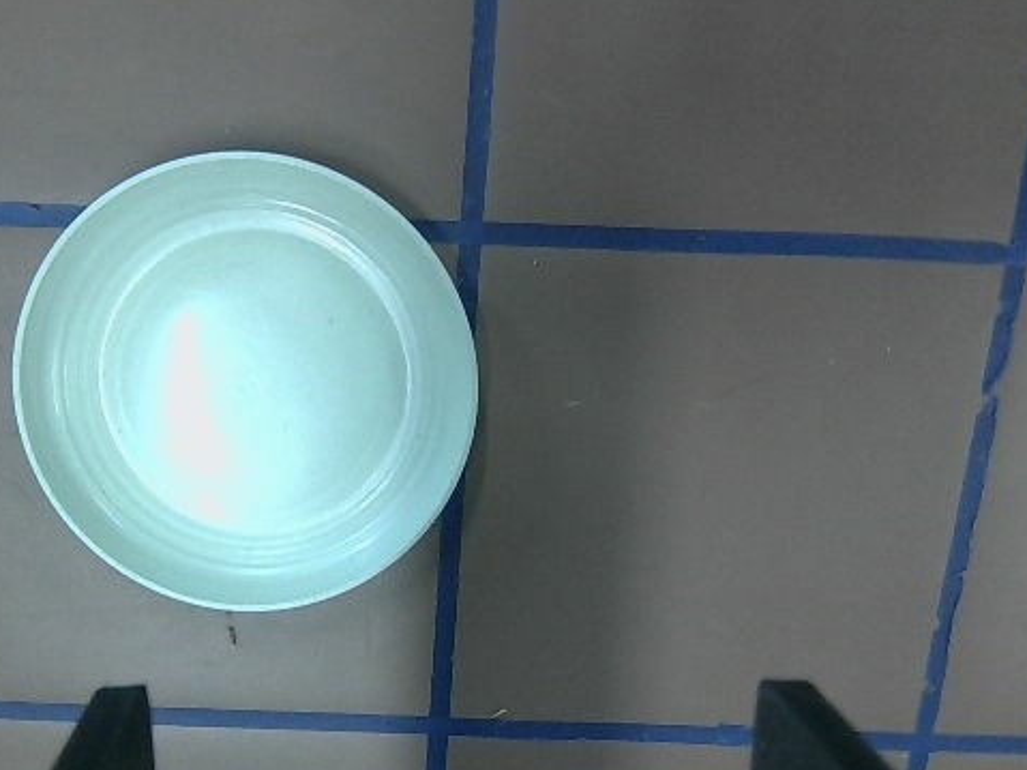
will need to grip the plate @ (245, 359), how wide is it
Answer:
around 7.7 inches
